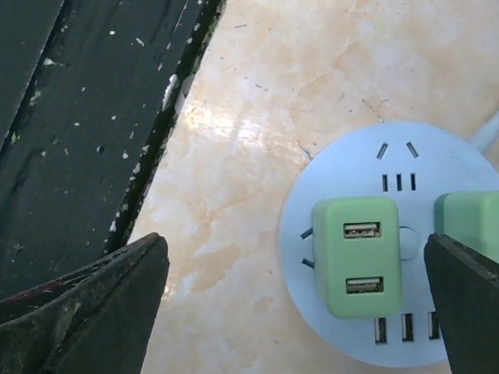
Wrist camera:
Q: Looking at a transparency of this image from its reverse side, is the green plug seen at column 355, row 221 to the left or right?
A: left
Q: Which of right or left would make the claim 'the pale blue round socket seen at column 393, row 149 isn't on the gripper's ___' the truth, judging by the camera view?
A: left
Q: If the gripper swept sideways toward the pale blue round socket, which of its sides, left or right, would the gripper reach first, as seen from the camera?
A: left
